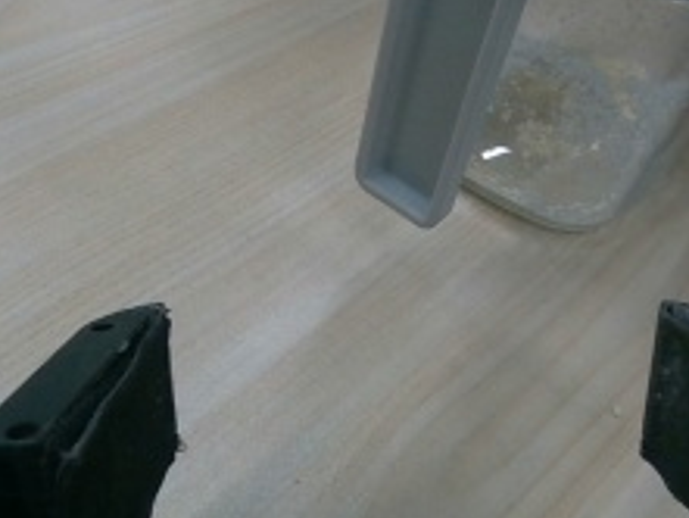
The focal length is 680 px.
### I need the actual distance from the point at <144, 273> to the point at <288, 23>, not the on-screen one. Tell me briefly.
Roughly 10.7 cm in a straight line.

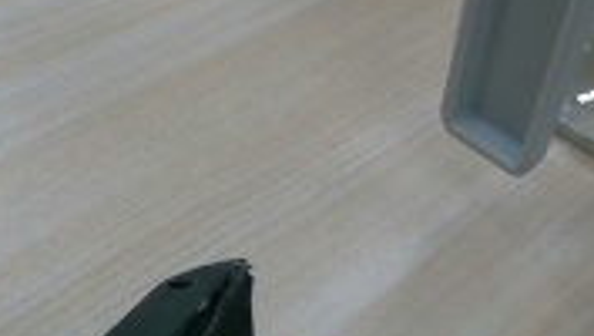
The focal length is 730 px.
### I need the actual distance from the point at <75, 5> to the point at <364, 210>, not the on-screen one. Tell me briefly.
Roughly 9.8 cm in a straight line.

